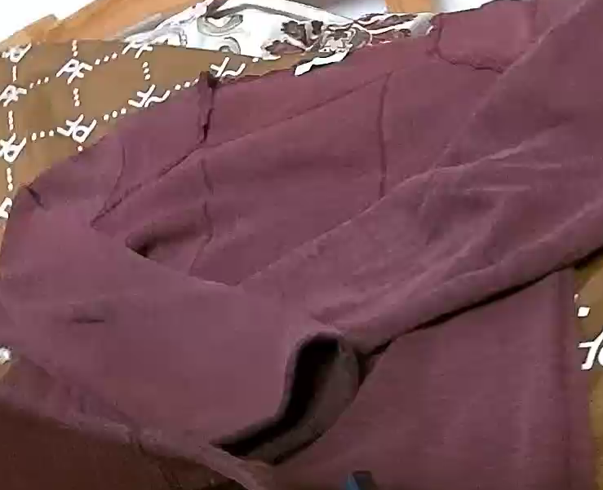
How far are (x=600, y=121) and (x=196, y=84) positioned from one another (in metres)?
0.384

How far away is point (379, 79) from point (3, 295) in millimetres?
319

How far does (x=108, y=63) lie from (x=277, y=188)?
1.034ft

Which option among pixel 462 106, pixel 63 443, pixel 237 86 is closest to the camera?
pixel 63 443

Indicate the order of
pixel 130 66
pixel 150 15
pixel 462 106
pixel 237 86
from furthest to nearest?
pixel 150 15
pixel 130 66
pixel 237 86
pixel 462 106

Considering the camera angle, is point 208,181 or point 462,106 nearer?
point 462,106

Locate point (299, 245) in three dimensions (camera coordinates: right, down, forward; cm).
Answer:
(-0.1, 0.0, 34.4)

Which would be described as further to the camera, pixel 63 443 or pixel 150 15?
pixel 150 15

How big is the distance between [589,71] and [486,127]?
0.063 m

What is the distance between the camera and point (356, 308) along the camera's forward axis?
0.900 feet

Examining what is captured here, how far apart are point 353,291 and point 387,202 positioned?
61 mm

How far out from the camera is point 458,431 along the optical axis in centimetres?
19.7

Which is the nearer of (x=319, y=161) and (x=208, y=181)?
(x=319, y=161)

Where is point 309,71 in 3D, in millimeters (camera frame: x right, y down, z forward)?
(6, -145, 494)

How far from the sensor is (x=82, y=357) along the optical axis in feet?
1.068

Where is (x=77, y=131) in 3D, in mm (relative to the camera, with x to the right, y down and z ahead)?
(-216, -115, 560)

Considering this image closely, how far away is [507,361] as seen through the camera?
21.3cm

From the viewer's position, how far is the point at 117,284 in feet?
1.226

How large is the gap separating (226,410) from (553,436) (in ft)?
0.407

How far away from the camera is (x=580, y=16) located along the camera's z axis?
0.942ft

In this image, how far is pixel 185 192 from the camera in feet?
1.400

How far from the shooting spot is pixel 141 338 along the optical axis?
0.313 metres

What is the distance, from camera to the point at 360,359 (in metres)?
0.250
